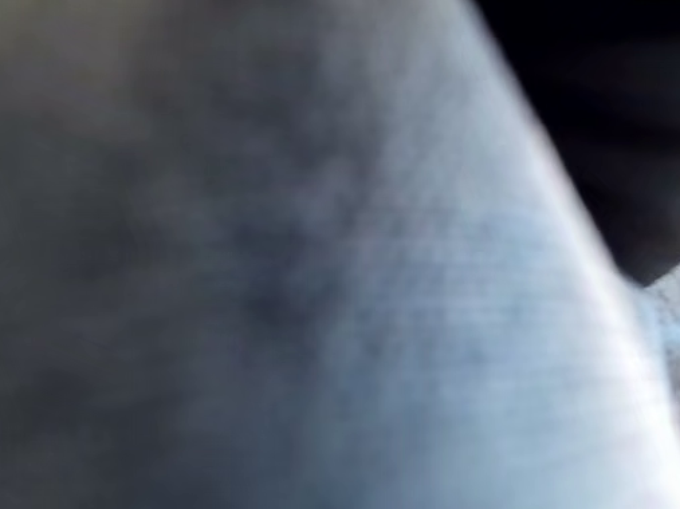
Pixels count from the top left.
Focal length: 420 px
> Can you tell how far the spot at pixel (574, 355) is from the camera? Round it.
Along the camera's viewing axis, the spot at pixel (574, 355) is 0.06 meters out.
> Between the spot at pixel (574, 355) and the spot at pixel (55, 402), what's the distance? Round it.
The spot at pixel (574, 355) and the spot at pixel (55, 402) are 0.06 meters apart.
> distance camera the spot at pixel (515, 315)
Round it.
Seen from the camera, the spot at pixel (515, 315) lies at a depth of 0.06 meters.
> From this vantage point, how far off is the spot at pixel (180, 492)? Round it.
The spot at pixel (180, 492) lies at roughly 0.05 meters from the camera.
> Find the distance between the spot at pixel (617, 474) and the camera. Round it.
The camera is separated from the spot at pixel (617, 474) by 0.05 meters.
> Estimate how far the spot at pixel (403, 252) lies from the spot at pixel (212, 460) in the physical scene. Round it.
A string stretched from the spot at pixel (212, 460) to the spot at pixel (403, 252) would measure 0.03 meters.
